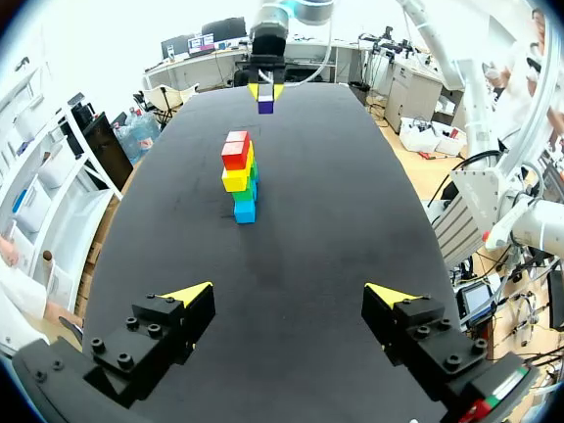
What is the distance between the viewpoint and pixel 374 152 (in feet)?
1.497

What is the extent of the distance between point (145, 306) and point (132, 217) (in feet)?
1.365

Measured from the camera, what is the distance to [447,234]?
1.781 feet

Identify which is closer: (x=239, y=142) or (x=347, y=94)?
(x=239, y=142)

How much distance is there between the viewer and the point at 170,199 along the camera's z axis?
0.394 m

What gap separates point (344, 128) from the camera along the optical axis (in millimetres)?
519

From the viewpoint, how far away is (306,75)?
2.324 metres

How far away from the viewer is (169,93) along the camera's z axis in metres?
1.582

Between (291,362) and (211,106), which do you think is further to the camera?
(211,106)

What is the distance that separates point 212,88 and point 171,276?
3.233 meters

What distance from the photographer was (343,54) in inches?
85.94

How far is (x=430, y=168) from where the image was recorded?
61.29 inches

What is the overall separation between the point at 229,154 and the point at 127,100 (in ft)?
8.682

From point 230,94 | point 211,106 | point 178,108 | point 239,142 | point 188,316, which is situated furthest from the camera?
point 178,108

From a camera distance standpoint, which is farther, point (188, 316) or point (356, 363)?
point (356, 363)

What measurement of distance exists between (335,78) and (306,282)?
297.5cm

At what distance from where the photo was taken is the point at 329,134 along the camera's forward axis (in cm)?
50.2

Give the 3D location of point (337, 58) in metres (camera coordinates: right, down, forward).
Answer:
(0.719, -2.038, 2.113)

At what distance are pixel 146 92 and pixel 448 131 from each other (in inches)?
127.74

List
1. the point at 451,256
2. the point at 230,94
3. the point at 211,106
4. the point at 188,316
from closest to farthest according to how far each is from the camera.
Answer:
1. the point at 188,316
2. the point at 451,256
3. the point at 211,106
4. the point at 230,94

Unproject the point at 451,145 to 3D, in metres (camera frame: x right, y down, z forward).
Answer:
(1.838, -0.722, 1.588)

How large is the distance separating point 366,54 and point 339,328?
116.07 inches

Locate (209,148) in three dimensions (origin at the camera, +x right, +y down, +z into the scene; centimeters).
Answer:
(-18.8, -16.2, 49.0)
